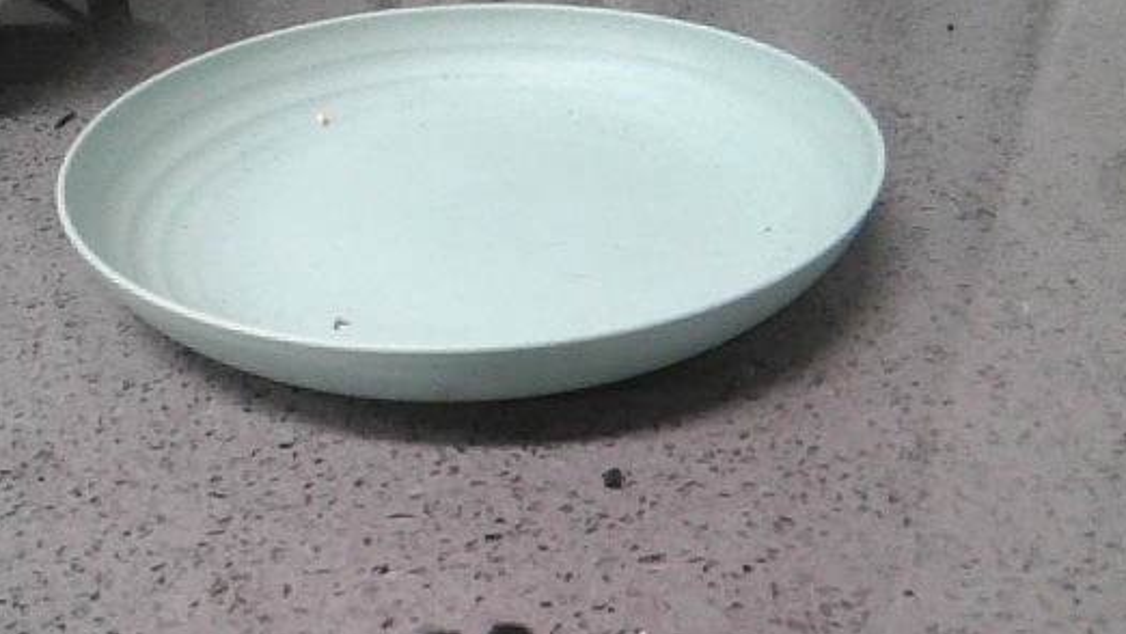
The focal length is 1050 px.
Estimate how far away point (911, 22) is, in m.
0.399
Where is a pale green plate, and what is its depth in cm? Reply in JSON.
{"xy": [449, 201], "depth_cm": 29.0}
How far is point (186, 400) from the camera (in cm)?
22.7
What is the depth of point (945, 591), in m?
0.177
